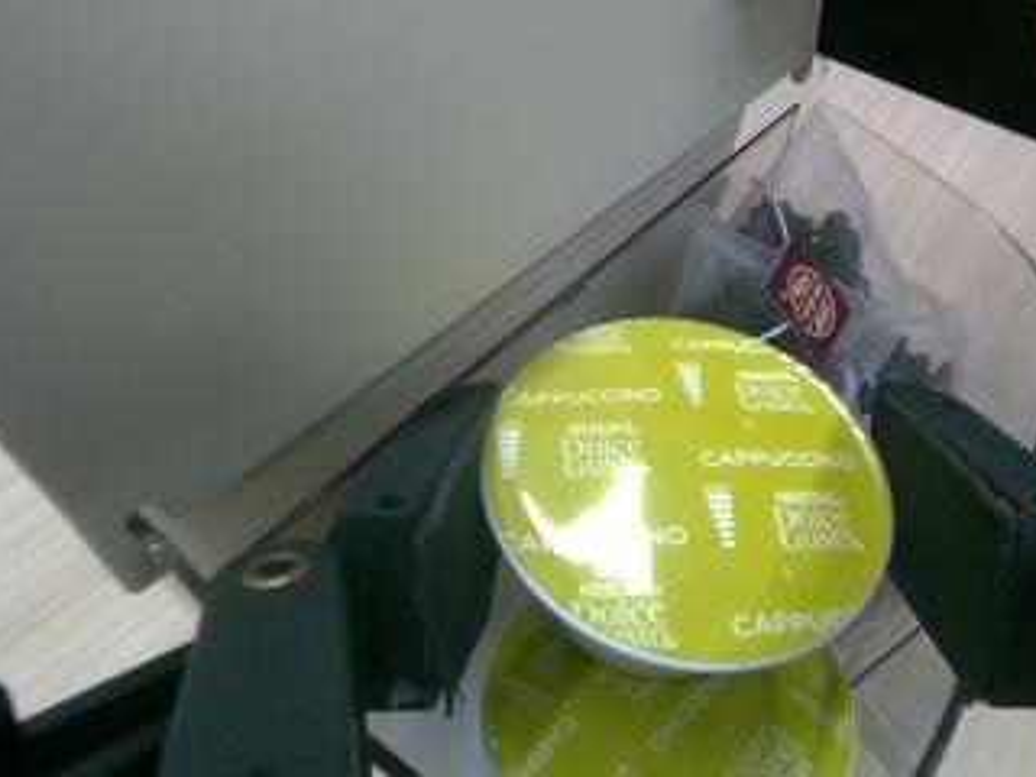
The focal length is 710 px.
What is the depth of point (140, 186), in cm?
5.8
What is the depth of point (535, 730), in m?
0.097
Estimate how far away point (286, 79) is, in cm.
6.5
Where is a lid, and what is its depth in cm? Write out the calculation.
Location: (687, 493)
Endpoints: (487, 493), (888, 493)
Apparent size = 888 - 487 = 401 px
Real size ~ 4.7 cm
Distance = focal length * real size / apparent size = 710 * 4.7 / 401 = 8.3 cm
